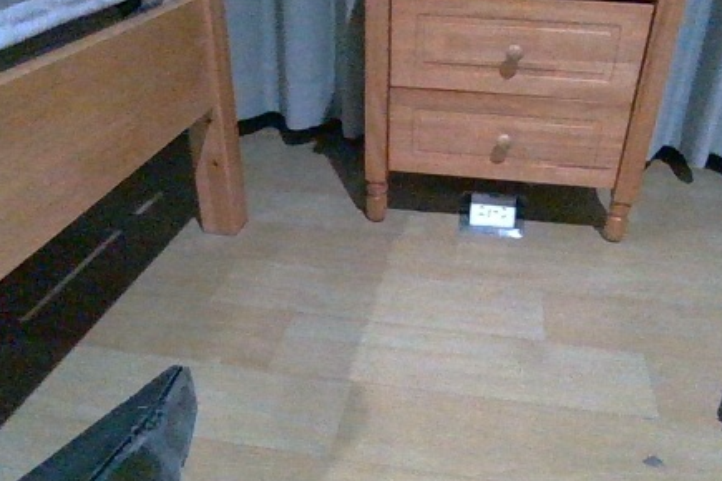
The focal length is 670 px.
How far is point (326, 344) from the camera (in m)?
0.90
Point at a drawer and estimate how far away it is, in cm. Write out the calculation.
Location: (575, 48)
Edges: (393, 39), (643, 55)
Apparent span = √((643 − 393)² + (55 − 39)²) = 251 px
True span ≈ 36.9 cm
Depth = focal length × true span / apparent span = 670 × 36.9 / 251 = 98.5 cm
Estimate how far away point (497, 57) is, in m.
1.00
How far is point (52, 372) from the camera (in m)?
0.84
